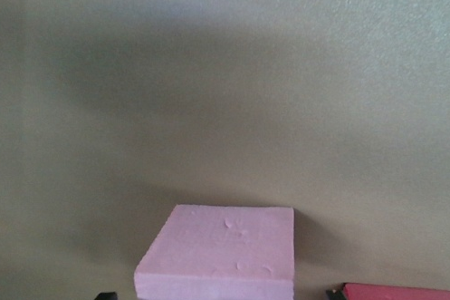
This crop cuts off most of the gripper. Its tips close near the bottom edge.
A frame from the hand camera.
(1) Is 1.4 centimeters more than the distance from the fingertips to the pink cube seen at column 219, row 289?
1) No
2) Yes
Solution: 1
